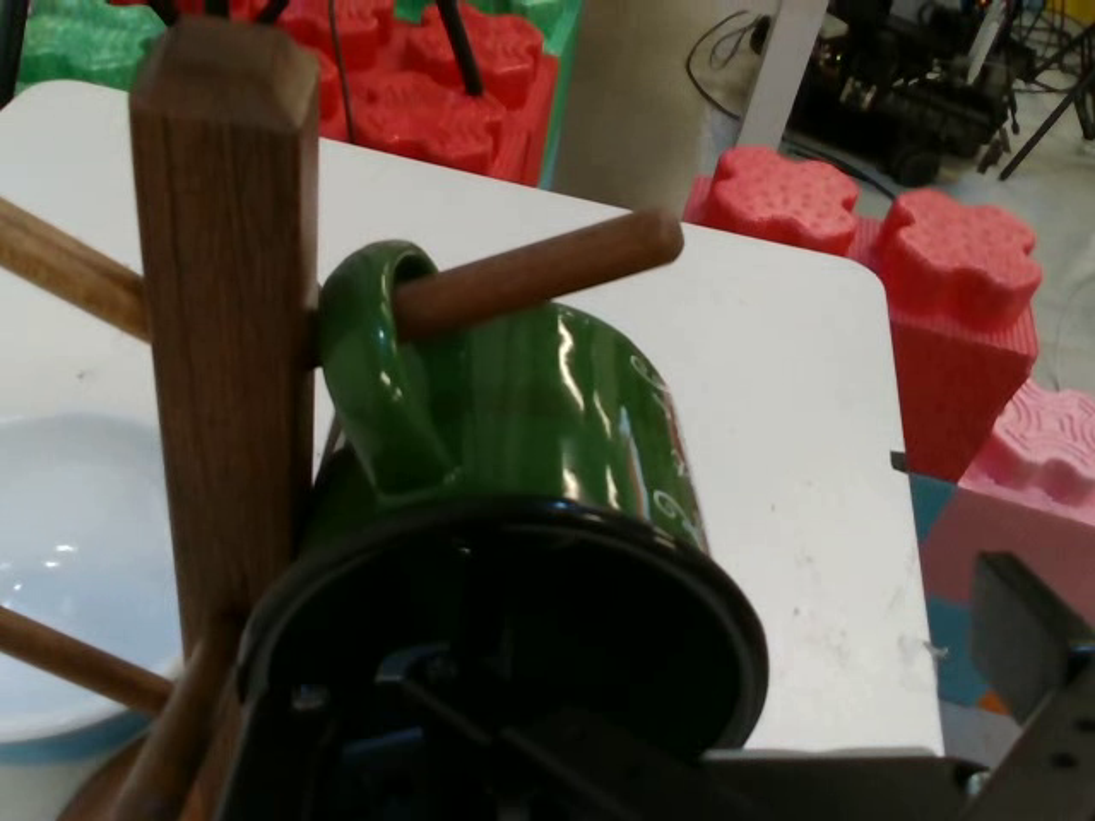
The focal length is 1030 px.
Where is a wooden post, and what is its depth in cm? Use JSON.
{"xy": [223, 103], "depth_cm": 13.3}
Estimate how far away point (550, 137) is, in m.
1.175
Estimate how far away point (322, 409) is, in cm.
53.4
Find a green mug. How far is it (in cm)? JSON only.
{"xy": [531, 402], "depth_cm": 17.6}
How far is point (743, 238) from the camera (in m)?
0.706
